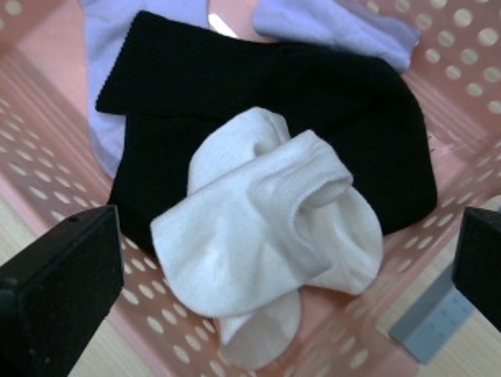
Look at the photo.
Quick one: is the bundled white cotton socks @ 275,222 under 60 mm wide?

no

Can you measure the black knitted garment @ 254,90 to the bundled white cotton socks @ 275,222?

about 81 mm

Range to the bundled white cotton socks @ 275,222?

about 147 mm

